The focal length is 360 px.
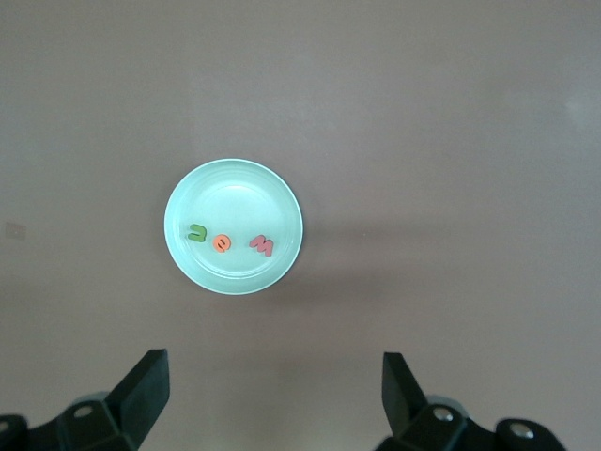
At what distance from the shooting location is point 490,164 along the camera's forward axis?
20.94 inches

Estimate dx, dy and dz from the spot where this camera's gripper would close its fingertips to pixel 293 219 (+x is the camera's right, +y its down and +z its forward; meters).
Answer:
(-0.003, -0.071, 0.366)

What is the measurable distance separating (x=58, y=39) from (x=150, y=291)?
381mm

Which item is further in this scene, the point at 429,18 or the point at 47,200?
the point at 47,200

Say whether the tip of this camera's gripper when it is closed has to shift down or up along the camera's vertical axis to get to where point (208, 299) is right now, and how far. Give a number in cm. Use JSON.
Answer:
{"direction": "down", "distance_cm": 5.2}

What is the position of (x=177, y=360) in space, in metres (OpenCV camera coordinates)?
(-0.200, 0.214, 0.579)

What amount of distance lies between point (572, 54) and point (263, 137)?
0.452 meters

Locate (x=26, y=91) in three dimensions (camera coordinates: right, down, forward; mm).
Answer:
(-393, -193, 513)

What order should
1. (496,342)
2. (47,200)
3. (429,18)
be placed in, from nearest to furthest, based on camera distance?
(429,18) < (47,200) < (496,342)

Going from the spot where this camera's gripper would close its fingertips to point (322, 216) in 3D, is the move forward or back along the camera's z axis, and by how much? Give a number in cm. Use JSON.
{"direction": "forward", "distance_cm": 38.0}

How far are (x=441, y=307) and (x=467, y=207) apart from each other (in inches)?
6.30

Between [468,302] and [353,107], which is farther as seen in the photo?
[468,302]

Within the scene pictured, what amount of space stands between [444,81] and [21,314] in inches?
28.84

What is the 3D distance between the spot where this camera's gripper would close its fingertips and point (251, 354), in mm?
444

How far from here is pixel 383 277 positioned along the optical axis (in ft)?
1.832

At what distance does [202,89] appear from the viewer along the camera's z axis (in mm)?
513

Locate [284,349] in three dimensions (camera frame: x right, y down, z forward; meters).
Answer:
(-0.030, 0.195, 0.576)

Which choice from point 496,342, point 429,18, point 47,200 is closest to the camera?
point 429,18

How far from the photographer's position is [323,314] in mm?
567

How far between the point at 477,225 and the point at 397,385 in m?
0.486

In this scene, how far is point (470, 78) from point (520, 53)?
7.8 cm

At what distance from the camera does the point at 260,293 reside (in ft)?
1.844

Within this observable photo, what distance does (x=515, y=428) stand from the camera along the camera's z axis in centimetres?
9.5

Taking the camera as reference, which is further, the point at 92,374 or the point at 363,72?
the point at 92,374

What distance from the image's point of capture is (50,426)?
104mm

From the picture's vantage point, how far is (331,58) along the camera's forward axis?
508mm

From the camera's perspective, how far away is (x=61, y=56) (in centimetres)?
50.5
